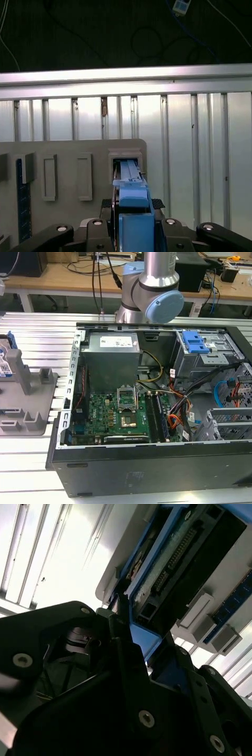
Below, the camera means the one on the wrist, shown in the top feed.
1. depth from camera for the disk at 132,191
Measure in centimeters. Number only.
13.1
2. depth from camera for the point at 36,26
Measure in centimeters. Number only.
110.2
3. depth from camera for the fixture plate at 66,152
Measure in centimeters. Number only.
27.0
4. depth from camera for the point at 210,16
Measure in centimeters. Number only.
110.4
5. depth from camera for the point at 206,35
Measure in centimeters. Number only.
110.4
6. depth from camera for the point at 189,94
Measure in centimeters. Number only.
28.3
